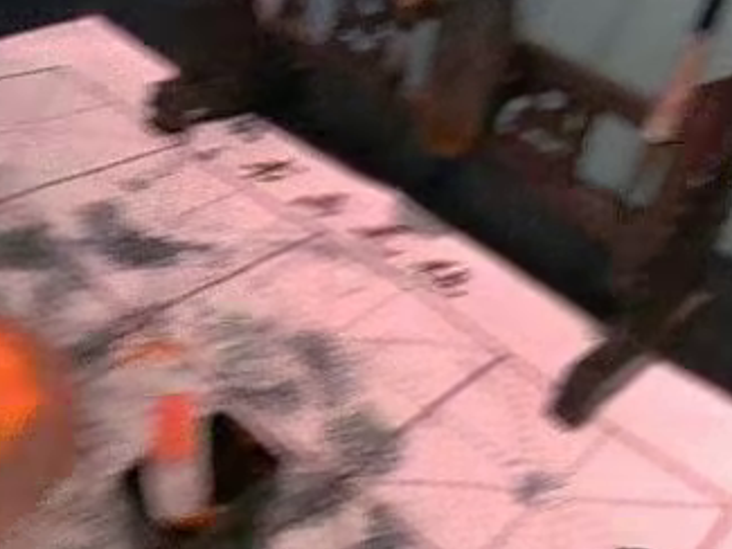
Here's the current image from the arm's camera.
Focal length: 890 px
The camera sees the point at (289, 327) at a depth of 13 inches.
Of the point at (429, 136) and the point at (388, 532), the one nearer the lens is the point at (388, 532).
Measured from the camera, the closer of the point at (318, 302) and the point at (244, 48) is the point at (318, 302).
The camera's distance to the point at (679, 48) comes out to 17 inches.
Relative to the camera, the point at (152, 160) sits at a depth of 17 inches.
